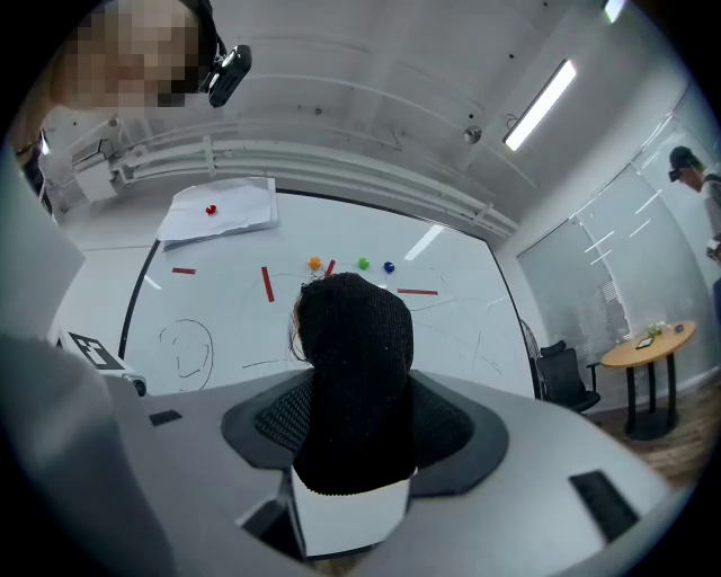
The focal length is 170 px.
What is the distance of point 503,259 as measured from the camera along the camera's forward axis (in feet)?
7.662

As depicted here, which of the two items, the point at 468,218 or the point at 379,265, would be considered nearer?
the point at 379,265

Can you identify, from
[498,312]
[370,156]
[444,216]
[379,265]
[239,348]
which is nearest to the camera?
[239,348]

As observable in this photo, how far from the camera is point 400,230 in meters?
0.516

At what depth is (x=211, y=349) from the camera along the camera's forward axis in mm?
228

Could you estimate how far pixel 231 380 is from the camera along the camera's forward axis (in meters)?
0.221

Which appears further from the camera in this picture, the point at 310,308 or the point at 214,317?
the point at 214,317

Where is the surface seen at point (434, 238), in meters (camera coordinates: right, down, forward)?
(0.254, -0.168, 0.559)

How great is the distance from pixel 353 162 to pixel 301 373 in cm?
162.8

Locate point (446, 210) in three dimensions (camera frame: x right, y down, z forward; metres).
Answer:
(1.011, -0.910, 1.810)

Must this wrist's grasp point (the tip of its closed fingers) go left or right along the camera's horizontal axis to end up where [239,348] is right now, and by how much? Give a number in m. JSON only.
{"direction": "left", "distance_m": 0.205}

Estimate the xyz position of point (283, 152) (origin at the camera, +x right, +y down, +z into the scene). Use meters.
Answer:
(-0.655, -1.113, 1.125)

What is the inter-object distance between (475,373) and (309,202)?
0.659 m

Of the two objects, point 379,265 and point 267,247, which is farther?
point 379,265

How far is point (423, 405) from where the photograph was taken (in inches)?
3.11

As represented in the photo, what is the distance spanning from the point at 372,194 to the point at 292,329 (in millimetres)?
1659

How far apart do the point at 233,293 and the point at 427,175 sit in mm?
2361

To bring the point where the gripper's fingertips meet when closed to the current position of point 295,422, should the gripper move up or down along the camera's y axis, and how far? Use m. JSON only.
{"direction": "down", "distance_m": 0.019}

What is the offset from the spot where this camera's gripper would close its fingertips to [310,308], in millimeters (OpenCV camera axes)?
(-27, -38, 3)

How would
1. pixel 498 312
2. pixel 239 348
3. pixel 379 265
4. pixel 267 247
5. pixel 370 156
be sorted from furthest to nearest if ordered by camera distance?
pixel 370 156, pixel 498 312, pixel 379 265, pixel 267 247, pixel 239 348

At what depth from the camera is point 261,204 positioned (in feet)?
1.277

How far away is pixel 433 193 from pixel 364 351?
6.660 ft

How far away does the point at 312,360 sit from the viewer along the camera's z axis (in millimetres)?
103

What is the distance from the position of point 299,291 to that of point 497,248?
10.871 feet

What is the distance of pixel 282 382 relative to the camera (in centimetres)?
8.0

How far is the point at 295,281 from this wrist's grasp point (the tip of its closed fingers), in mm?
271

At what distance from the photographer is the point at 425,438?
7.1 cm
